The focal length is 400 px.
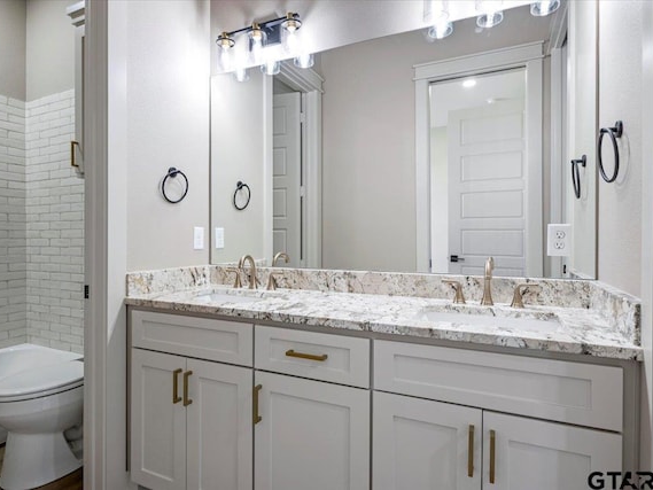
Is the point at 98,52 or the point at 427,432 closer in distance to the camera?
the point at 427,432

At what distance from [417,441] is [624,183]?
91cm

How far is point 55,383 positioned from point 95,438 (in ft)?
1.51

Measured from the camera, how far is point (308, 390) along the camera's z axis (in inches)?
50.6

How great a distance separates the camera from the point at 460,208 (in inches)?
65.7

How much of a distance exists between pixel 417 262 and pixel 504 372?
72cm

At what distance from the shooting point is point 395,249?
1.78 metres

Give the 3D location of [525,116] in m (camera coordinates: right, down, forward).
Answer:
(0.77, -0.50, 1.56)

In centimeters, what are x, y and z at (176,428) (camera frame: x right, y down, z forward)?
(-58, 71, 151)

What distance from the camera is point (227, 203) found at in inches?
84.7

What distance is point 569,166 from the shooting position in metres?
1.49

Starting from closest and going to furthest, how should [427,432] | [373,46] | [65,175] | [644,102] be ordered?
[644,102]
[427,432]
[373,46]
[65,175]

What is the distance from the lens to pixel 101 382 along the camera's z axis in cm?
158

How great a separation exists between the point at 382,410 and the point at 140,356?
3.36ft

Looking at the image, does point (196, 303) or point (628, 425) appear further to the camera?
point (196, 303)

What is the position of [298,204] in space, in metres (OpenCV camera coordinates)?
(-0.14, -0.20, 2.02)

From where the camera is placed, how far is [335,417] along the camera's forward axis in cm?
125

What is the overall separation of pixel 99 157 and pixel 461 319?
60.0 inches

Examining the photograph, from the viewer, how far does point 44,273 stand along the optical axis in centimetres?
271

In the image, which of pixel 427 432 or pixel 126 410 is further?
pixel 126 410

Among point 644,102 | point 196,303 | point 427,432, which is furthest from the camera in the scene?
point 196,303

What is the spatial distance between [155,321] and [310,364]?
704mm

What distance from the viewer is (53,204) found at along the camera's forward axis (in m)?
2.66
